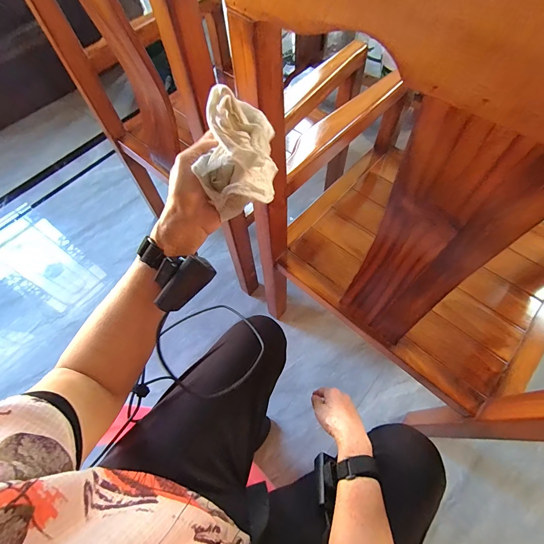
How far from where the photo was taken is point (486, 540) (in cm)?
77.0

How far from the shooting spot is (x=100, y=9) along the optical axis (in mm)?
569

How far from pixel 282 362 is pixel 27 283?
246.4 cm

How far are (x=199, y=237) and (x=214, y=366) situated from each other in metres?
0.26

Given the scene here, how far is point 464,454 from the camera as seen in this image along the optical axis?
2.881ft

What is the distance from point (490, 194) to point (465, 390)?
456 millimetres

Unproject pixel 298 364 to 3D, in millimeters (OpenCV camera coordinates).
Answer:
(87, 309, 1009)

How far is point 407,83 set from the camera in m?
0.24

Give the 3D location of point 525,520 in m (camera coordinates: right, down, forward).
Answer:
(0.663, 0.649, 0.790)

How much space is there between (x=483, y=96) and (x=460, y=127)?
0.155 feet

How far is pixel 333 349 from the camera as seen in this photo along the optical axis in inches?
40.67

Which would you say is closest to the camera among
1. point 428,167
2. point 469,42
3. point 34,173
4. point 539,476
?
point 469,42

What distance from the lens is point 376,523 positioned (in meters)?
0.38

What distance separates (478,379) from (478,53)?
58.6cm

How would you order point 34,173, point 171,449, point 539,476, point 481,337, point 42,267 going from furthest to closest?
1. point 42,267
2. point 34,173
3. point 539,476
4. point 481,337
5. point 171,449

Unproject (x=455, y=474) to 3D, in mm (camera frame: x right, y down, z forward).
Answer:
(505, 559, 833)

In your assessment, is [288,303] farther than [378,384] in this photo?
Yes

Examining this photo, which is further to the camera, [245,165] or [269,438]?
[269,438]

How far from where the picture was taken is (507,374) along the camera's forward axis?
58.0cm

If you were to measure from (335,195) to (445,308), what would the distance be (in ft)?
1.25

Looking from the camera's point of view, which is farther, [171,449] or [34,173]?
[34,173]

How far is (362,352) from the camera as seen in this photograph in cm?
101.3

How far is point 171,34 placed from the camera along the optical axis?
40.5 centimetres
